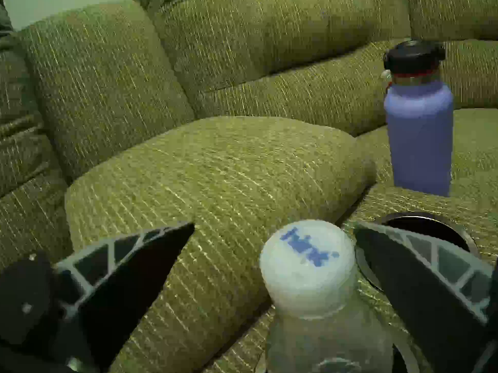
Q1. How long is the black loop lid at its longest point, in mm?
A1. About 58 millimeters.

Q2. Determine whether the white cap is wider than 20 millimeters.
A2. Yes.

